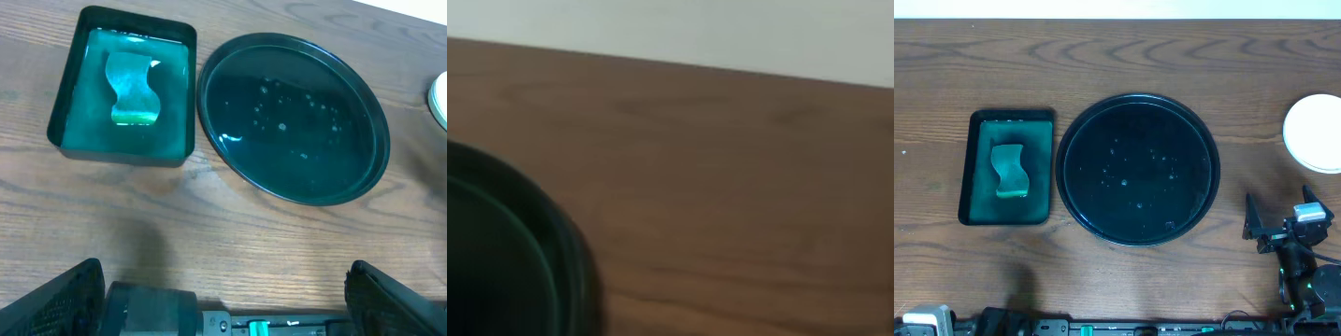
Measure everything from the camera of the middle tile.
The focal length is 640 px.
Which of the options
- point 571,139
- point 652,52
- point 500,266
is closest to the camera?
point 500,266

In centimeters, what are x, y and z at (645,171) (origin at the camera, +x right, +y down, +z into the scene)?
(-1.8, 0.2, 45.4)

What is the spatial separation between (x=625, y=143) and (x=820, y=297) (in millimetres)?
199

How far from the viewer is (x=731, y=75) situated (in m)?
0.600

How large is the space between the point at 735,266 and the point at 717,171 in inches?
4.02

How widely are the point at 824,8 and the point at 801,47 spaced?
42 mm

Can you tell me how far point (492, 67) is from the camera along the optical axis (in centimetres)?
59.2

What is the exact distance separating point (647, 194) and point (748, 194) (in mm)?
70

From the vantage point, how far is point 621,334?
0.325 m

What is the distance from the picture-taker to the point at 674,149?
48.2 centimetres

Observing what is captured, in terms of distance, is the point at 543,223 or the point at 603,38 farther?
the point at 603,38

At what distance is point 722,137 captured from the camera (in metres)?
0.500

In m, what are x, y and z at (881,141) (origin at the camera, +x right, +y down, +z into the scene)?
(0.170, -0.021, 0.505)

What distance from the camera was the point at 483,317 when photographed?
0.324 m

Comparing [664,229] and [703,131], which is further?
[703,131]

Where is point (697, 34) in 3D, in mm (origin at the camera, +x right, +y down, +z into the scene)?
(26, -128, 602)

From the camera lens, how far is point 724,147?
1.601 feet

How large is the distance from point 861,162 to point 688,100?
15.9 cm

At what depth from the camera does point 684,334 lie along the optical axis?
0.327 metres

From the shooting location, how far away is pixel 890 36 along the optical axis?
56.8cm

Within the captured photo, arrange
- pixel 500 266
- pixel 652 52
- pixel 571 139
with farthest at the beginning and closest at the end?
pixel 652 52, pixel 571 139, pixel 500 266
